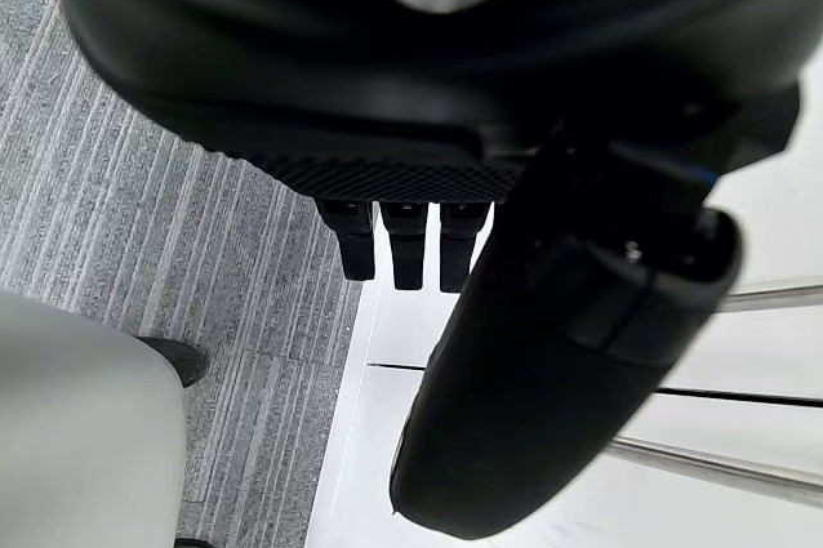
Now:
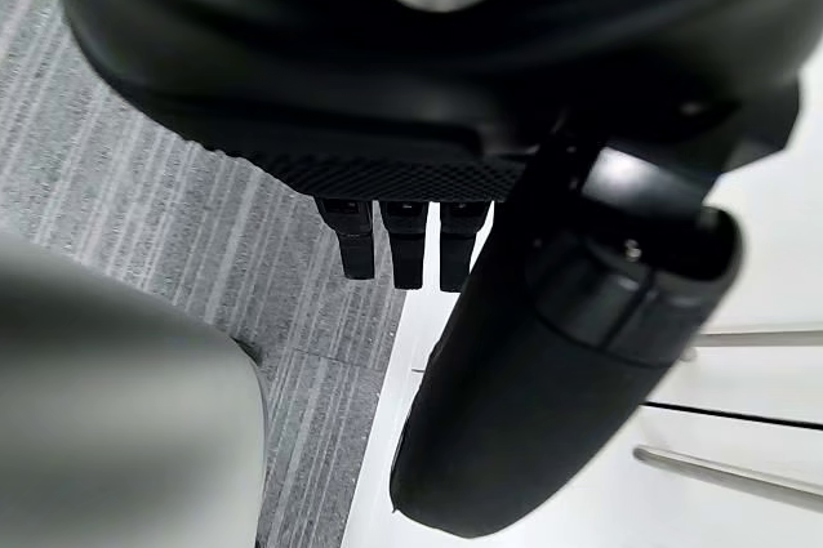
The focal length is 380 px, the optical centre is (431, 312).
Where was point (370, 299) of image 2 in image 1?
[324, 294]
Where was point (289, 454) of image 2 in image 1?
[244, 457]
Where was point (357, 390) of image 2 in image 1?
[314, 387]
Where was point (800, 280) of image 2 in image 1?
hidden
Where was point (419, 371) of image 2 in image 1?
[376, 366]
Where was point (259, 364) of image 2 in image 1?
[203, 366]
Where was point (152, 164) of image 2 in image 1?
[79, 161]
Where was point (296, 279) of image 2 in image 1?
[242, 276]
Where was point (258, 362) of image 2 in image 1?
[205, 365]
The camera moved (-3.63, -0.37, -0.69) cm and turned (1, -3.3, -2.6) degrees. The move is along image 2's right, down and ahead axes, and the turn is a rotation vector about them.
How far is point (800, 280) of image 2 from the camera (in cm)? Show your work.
Match in image 1: hidden, so can't triangulate
Depth by eye ≈ 17.5 cm
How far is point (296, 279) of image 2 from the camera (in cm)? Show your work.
Match in image 1: (242, 276)
Lens distortion: small
With the camera's turn undone = (242, 276) rotated by (-1, 3.3, 2.6) degrees = (270, 276)
Shift in x = 270 − 296 = -26 px
Pixels from centre = 270 − 431 = -161 px
Depth = (focal length × move right − pixels from centre × move ahead) / shift = (380 × (-3.63) − (-161) × (-0.69)) / (-26) = (-1379.4 − 111.09) / (-26) = -1490.49 / (-26) = 57.3 cm
